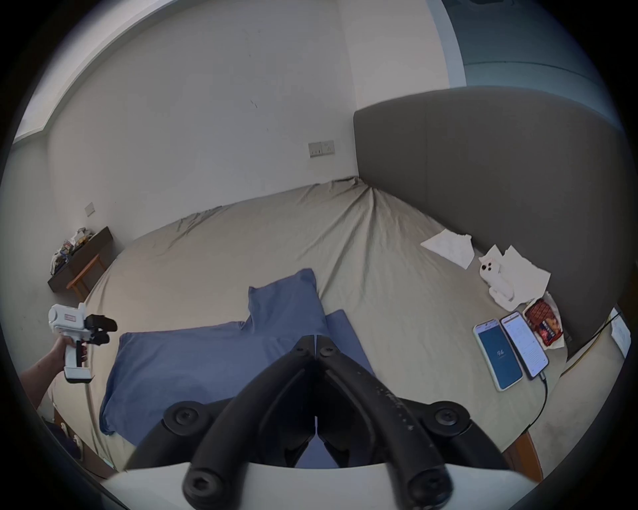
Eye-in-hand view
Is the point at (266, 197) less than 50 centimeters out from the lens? no
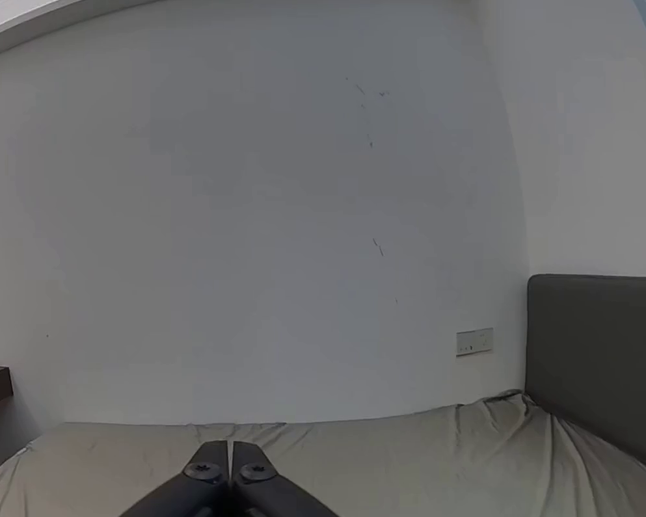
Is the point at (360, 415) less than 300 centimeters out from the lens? yes
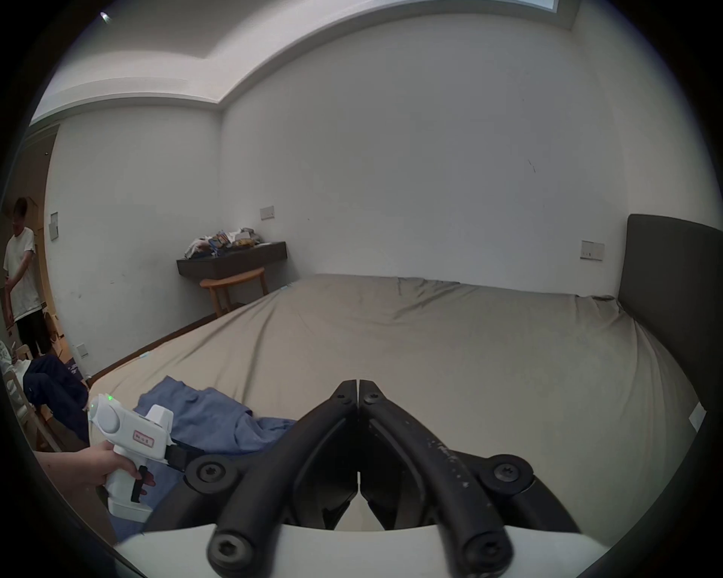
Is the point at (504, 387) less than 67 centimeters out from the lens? yes
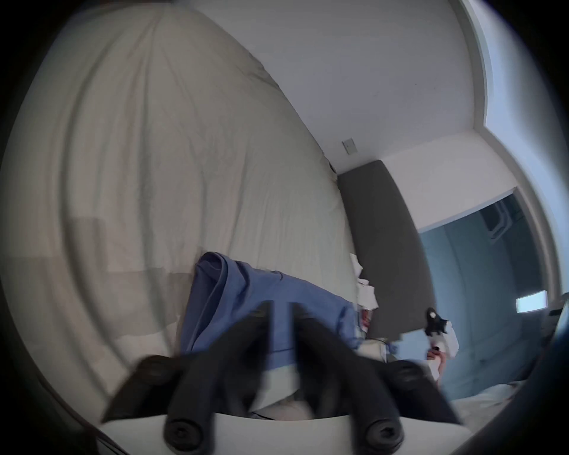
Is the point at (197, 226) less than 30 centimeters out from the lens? yes
